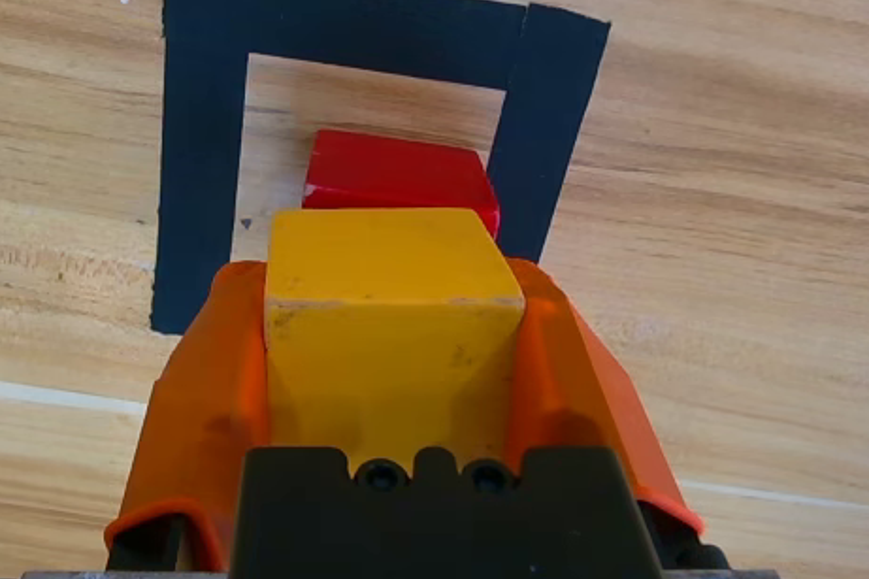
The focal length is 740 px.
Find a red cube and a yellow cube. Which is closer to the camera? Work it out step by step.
Red cube: pixel (400, 181), depth ≈ 15.6 cm
Yellow cube: pixel (393, 306), depth ≈ 11.9 cm
Depths: 11.9 < 15.6
Closer to the camera: yellow cube
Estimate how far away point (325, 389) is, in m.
0.126
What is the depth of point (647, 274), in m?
0.198
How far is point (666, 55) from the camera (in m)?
0.173
